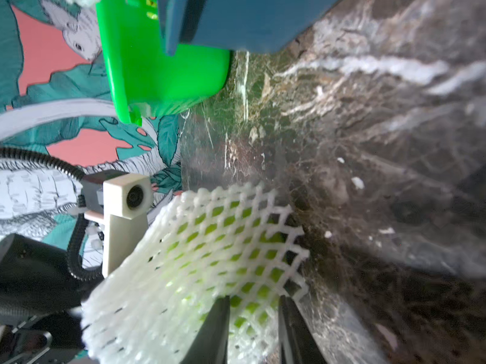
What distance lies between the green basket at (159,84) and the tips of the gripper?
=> 17.5 cm
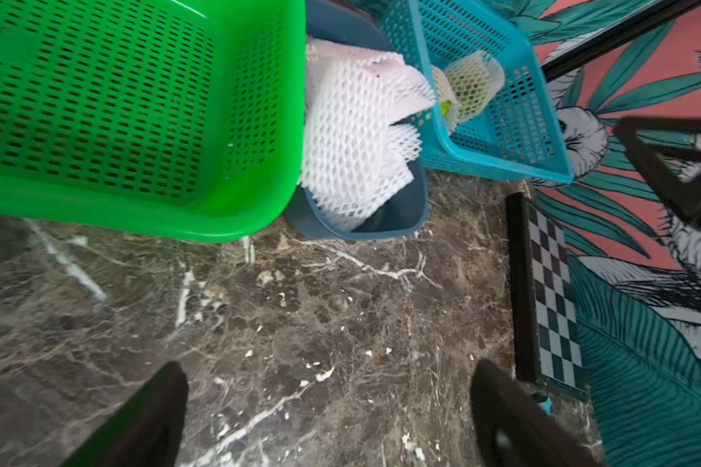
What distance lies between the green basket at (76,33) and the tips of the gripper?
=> 31.0 cm
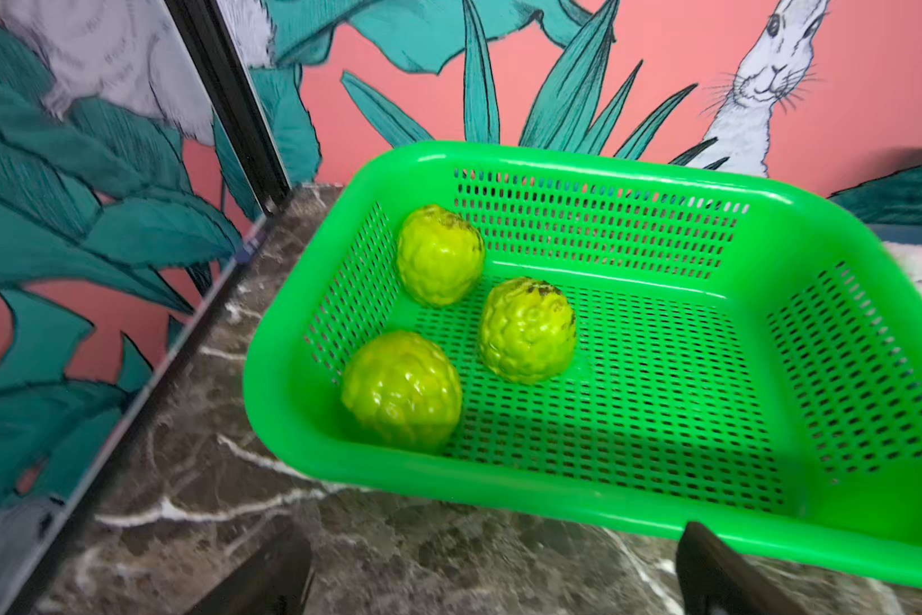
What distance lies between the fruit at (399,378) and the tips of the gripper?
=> 12.6 cm
